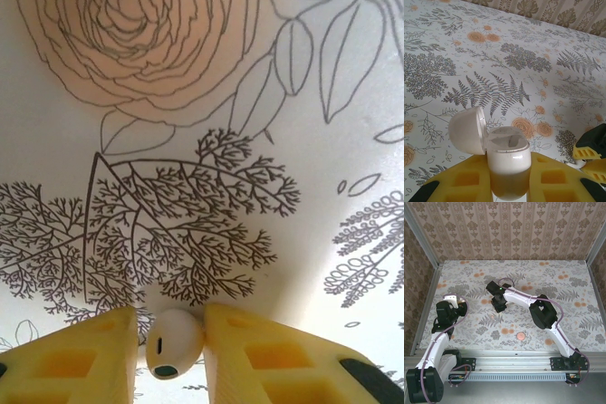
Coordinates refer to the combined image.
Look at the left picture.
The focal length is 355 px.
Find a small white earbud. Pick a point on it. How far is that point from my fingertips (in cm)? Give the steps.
Where the fingertips would meet: pixel (170, 321), depth ~ 9.3 cm
Small white earbud: pixel (174, 339), depth ~ 8.4 cm
Ahead = object depth - fingertip depth = 8.4 - 9.3 = -0.9 cm
Right of the fingertips ~ 0.1 cm
Down from the fingertips ~ 0.1 cm
Distance = sqrt(ahead**2 + right**2 + down**2) = sqrt((-0.9)**2 + 0.1**2 + 0.1**2) = 0.9 cm
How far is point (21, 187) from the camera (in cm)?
8.0
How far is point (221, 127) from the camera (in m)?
0.062
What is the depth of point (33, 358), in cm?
6.5
